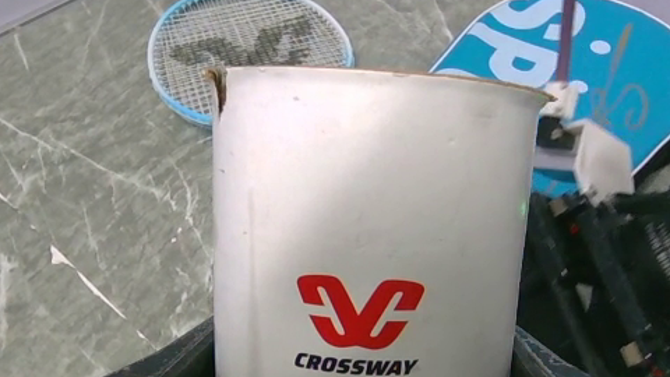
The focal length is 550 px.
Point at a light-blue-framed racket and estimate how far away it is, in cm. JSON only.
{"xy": [231, 24], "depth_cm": 58.4}
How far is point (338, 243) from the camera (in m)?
0.09
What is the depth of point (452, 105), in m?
0.08
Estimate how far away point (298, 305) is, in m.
0.09
